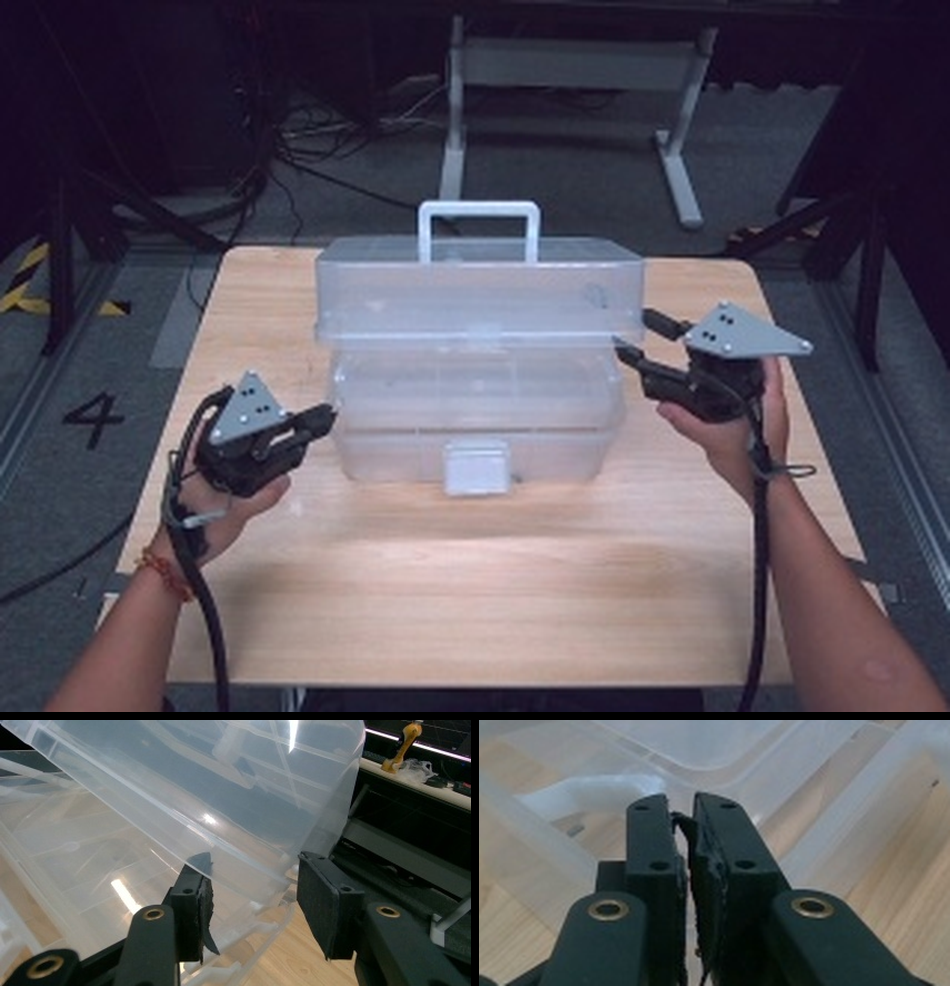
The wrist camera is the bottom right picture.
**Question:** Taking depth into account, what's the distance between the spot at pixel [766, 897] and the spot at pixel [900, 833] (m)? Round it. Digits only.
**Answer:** 0.20

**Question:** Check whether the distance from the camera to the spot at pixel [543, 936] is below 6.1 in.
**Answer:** nope

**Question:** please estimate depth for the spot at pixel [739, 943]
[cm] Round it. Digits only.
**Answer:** 9

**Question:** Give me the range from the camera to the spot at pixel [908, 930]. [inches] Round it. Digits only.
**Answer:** 9

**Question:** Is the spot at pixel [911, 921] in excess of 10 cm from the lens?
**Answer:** yep

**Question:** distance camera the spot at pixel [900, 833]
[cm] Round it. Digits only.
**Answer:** 27

